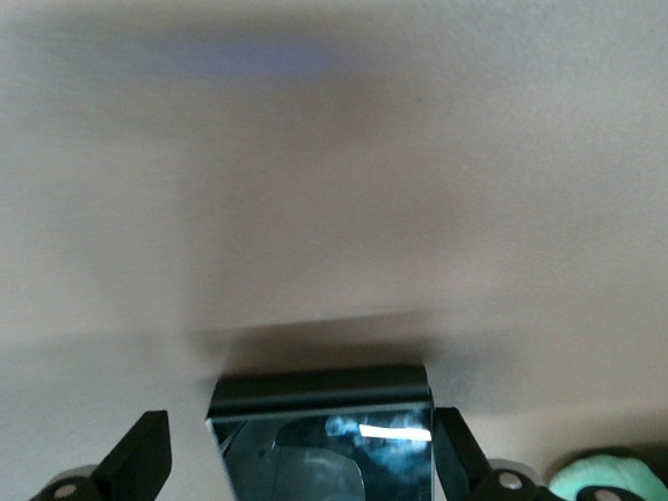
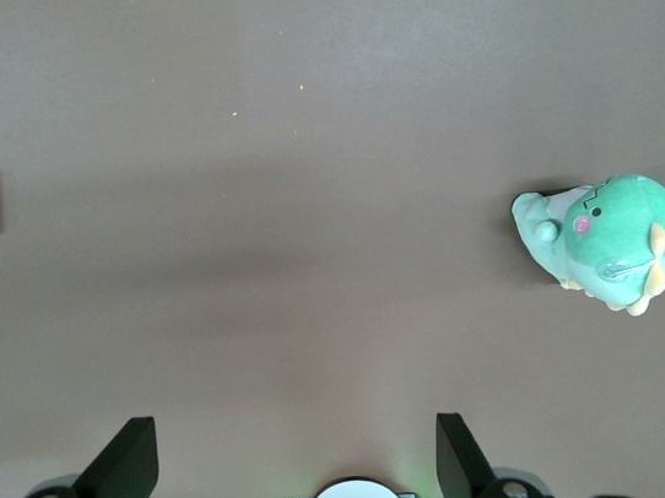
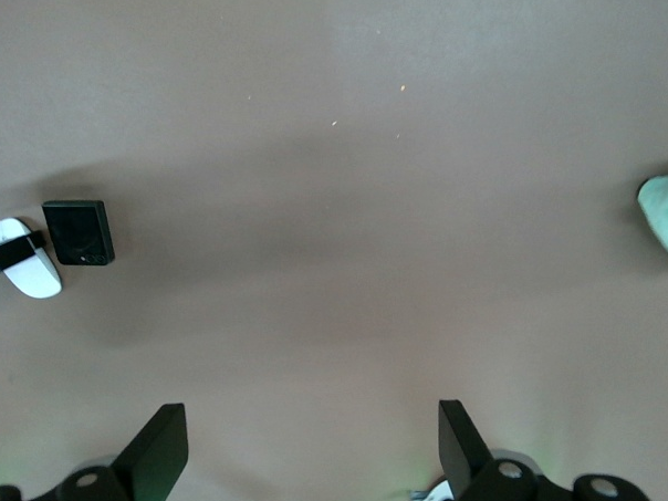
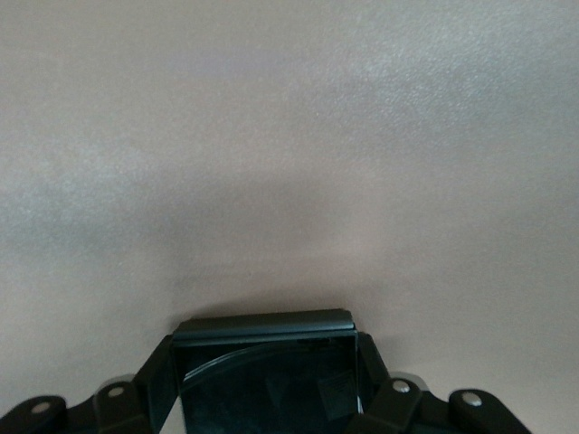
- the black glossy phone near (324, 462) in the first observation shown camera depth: 14.4 cm.
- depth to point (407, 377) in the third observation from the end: 65.7 cm.
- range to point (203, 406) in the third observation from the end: 67.1 cm.
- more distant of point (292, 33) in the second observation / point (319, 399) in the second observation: Point (319, 399) in the second observation.
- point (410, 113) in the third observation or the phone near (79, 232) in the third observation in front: Point (410, 113) in the third observation.
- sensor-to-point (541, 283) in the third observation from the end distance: 61.5 cm.
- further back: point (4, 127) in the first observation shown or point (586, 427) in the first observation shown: Point (586, 427) in the first observation shown.
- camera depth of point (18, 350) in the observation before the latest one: 64.1 cm.
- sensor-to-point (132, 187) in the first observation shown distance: 12.1 cm.
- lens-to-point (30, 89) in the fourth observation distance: 12.7 cm.
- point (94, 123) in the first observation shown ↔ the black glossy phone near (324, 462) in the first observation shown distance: 12.0 cm.
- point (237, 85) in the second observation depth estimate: 53.6 cm.
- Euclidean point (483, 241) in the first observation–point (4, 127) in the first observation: 13.2 cm.
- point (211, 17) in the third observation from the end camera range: 51.3 cm.
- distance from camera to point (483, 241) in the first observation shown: 12.8 cm.
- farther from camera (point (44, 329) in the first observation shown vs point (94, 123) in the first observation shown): Point (44, 329) in the first observation shown.
